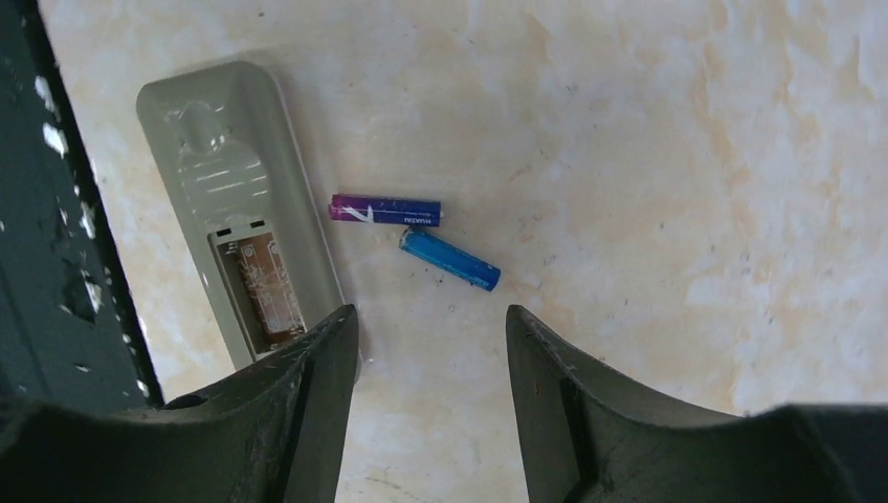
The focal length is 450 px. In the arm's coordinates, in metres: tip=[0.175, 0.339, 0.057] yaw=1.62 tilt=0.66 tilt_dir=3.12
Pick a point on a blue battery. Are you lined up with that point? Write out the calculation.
Blue battery: pixel (420, 243)
Going straight down, the gripper lands at: (428, 281)
Offset right in the picture ≈ -0.003 m
Offset up in the picture ≈ 0.017 m
Picture right, in the arm's axes = (cos(yaw), sin(yaw)) = (cos(1.62), sin(1.62)) = (-0.049, 0.999)
Picture up, in the arm's axes = (-sin(yaw), cos(yaw)) = (-0.999, -0.049)
Move = offset right × picture right + offset up × picture up = -0.003 × (-0.049, 0.999) + 0.017 × (-0.999, -0.049) = (-0.017, -0.004) m
New position = tip + move = (0.175, 0.339) + (-0.017, -0.004) = (0.158, 0.335) m
Distance to move = √((-0.017)² + (-0.004)²) = 0.017 m
Lined up (within 0.02 m)? 0.017 < 0.02, so yes
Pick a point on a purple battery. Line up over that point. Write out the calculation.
Purple battery: pixel (353, 209)
Going straight down, the gripper lands at: (428, 281)
Offset right in the picture ≈ -0.028 m
Offset up in the picture ≈ 0.031 m
Picture right, in the arm's axes = (cos(yaw), sin(yaw)) = (cos(1.62), sin(1.62)) = (-0.049, 0.999)
Picture up, in the arm's axes = (-sin(yaw), cos(yaw)) = (-0.999, -0.049)
Move = offset right × picture right + offset up × picture up = -0.028 × (-0.049, 0.999) + 0.031 × (-0.999, -0.049) = (-0.030, -0.029) m
New position = tip + move = (0.175, 0.339) + (-0.030, -0.029) = (0.145, 0.310) m
Distance to move = √((-0.030)² + (-0.029)²) = 0.042 m
Lined up before moving (within 0.02 m)? 0.042 ≥ 0.02, so no
